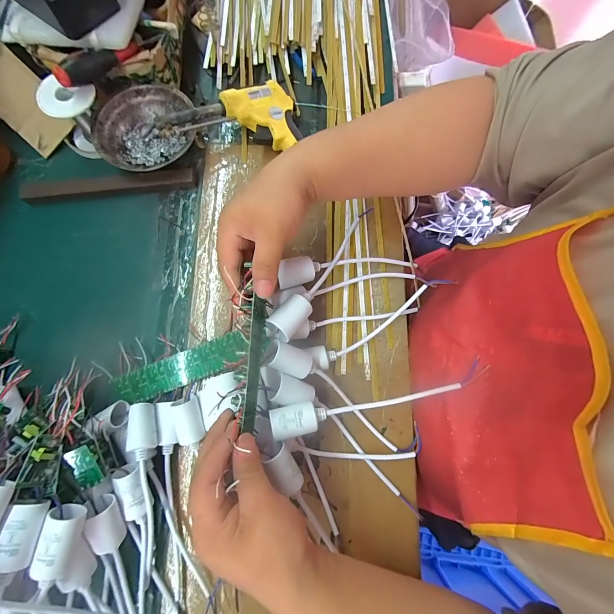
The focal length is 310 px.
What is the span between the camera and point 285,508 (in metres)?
0.239

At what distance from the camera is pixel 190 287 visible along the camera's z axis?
383 mm

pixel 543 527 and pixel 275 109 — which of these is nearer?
pixel 543 527

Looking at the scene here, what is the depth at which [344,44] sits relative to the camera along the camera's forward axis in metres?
0.423

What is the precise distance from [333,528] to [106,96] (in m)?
0.597

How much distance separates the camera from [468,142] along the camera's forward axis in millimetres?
287

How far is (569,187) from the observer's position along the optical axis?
244mm

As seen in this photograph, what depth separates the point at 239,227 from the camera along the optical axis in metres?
0.274

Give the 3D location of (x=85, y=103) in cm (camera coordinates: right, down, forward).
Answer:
(-26.3, -24.2, 37.0)

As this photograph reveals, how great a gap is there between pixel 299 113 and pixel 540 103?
11.23 inches

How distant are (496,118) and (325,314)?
254mm

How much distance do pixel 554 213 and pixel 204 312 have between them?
0.360 meters

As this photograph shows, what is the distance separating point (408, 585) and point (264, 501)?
164 mm

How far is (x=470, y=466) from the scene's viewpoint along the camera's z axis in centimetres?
26.9

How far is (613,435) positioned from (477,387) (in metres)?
0.112

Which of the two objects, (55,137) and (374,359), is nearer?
(374,359)

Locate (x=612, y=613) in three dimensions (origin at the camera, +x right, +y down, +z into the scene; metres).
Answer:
(0.160, 0.160, 0.163)

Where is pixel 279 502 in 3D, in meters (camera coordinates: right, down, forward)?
(-0.021, 0.150, 0.240)

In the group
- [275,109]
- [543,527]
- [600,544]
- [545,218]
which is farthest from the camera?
[275,109]

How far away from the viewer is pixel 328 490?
33.6 cm

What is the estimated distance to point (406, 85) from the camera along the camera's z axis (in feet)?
1.706

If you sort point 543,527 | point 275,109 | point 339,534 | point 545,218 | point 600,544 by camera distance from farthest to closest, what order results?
1. point 275,109
2. point 339,534
3. point 545,218
4. point 543,527
5. point 600,544

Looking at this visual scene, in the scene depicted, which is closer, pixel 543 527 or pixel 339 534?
pixel 543 527
